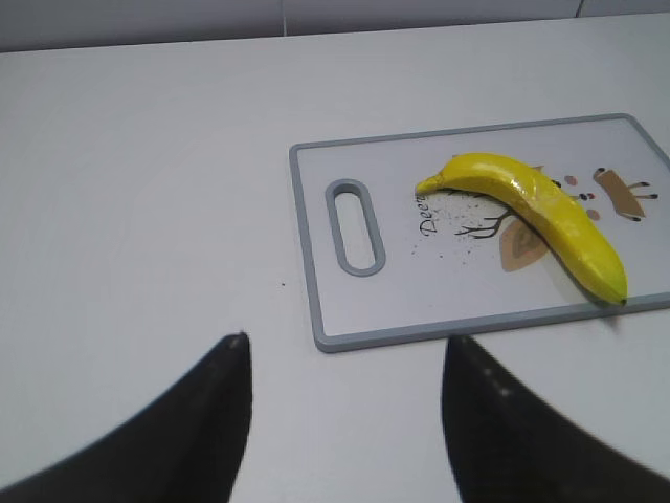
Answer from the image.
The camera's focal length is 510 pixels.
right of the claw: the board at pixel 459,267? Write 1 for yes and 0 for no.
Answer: 1
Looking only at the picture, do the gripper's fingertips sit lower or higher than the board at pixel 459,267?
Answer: In the picture, the gripper's fingertips appear lower than the board at pixel 459,267.
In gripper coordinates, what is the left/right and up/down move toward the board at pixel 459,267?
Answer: You'd move 0.09 m to the right and 0.10 m down.
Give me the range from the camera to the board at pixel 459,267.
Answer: The depth is 0.41 m.
